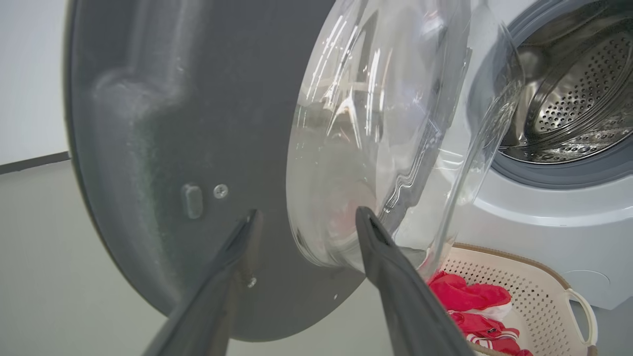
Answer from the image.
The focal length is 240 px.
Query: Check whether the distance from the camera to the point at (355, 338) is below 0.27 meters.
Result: no
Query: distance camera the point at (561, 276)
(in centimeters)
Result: about 45.0 centimeters
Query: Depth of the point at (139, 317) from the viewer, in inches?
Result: about 21.6 inches
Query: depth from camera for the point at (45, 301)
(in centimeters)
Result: about 58.6 centimeters
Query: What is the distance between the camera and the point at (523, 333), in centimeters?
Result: about 48.9 centimeters
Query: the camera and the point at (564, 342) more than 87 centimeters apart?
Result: no
